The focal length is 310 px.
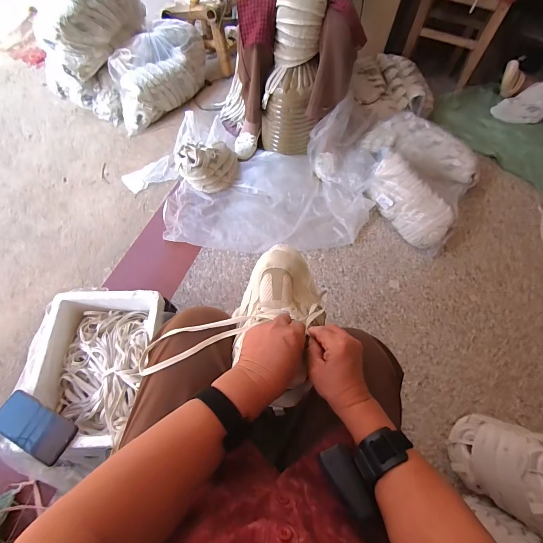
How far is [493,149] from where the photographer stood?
1.336 m

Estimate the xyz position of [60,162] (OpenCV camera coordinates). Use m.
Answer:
(-0.858, -0.445, 1.273)

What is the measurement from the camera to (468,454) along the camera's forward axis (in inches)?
27.27

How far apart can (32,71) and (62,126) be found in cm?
50.7

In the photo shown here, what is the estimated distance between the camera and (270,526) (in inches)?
10.57

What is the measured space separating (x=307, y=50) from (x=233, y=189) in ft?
1.575

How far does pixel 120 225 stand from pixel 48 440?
0.660 m

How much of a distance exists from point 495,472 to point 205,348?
635mm

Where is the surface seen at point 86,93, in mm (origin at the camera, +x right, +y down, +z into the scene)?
(-768, -738, 1299)

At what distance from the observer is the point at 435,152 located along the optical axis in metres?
1.134

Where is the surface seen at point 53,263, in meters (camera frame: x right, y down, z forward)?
(-0.721, -0.027, 1.032)

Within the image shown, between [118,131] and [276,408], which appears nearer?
[276,408]

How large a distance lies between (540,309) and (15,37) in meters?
2.658

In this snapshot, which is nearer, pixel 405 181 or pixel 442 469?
pixel 442 469

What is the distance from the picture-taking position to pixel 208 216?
3.544ft

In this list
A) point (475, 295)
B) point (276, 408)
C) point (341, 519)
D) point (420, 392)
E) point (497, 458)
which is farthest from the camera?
point (475, 295)

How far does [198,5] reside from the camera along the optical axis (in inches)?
51.65

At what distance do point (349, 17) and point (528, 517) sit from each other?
1.178 m

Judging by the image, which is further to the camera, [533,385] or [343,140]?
[343,140]

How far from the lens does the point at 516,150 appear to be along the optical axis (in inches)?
51.17

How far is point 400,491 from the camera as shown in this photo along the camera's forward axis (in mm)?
303

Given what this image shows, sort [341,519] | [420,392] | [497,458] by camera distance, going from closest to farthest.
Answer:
[341,519], [497,458], [420,392]

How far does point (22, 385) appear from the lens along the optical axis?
69.6 centimetres
